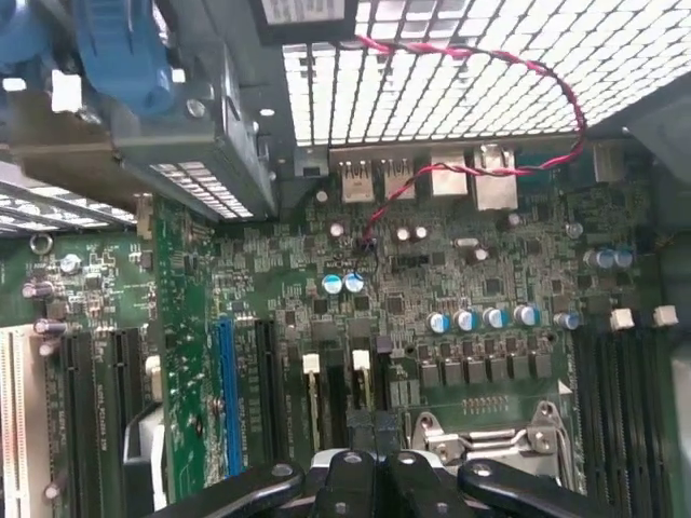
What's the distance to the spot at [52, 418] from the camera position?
18.1 centimeters
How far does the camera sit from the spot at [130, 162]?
9.3 centimeters
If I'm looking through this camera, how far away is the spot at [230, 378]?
18.4 centimeters
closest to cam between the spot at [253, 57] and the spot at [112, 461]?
the spot at [253, 57]
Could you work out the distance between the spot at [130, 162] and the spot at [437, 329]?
13.9 centimeters
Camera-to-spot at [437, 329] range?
18.7 centimeters
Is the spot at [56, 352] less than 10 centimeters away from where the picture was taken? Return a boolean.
false
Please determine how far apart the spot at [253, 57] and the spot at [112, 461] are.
17.9 centimeters
